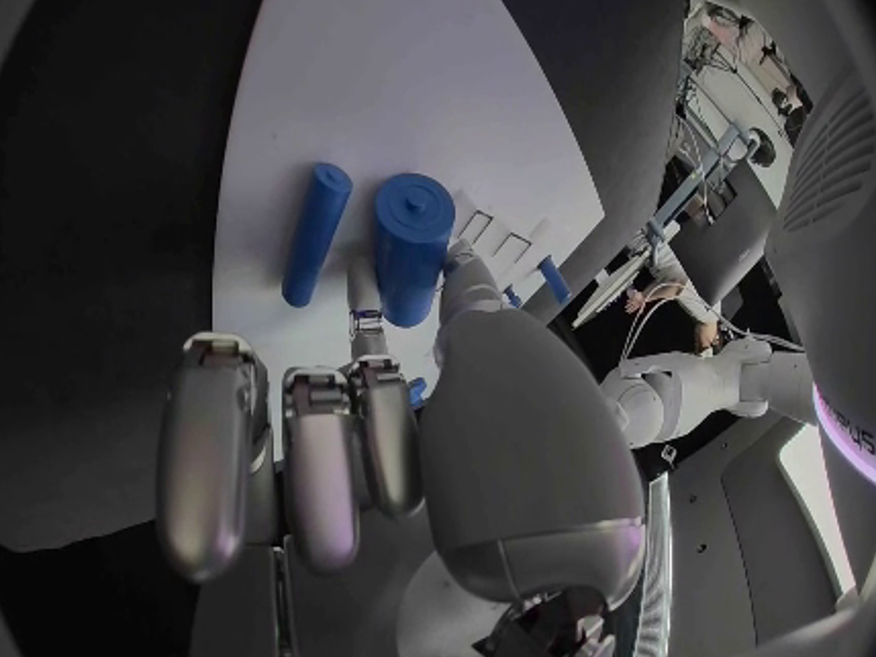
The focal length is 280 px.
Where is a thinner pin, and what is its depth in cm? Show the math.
Location: (315, 231)
Edges: (294, 307), (336, 165)
Size in pixels = √((336 − 294)² + (307 − 165)²) = 148 px
Real size ≈ 5.1 cm
Depth = focal length × real size / size in pixels = 280 × 5.1 / 148 = 9.6 cm
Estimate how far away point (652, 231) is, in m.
0.98
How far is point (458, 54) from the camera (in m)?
0.08
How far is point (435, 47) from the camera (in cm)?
7.5
